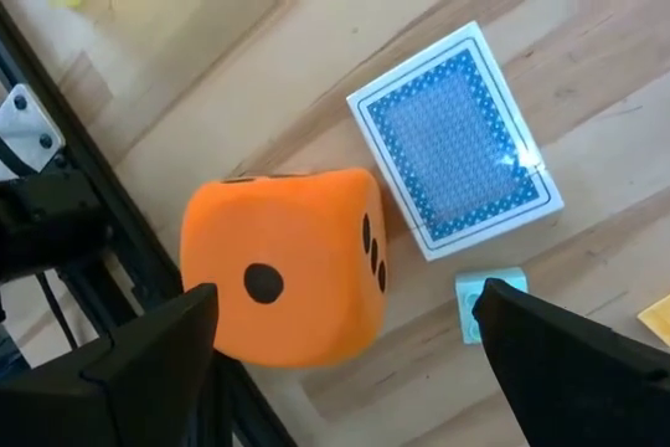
finger-to-black frame rail at (130, 221) gap (centimeters)	20.1
camera range to the orange dotted die at (282, 267) (centimeters)	15.8
the blue-backed card deck at (457, 137) distance from fingertips (centimeters)	11.3
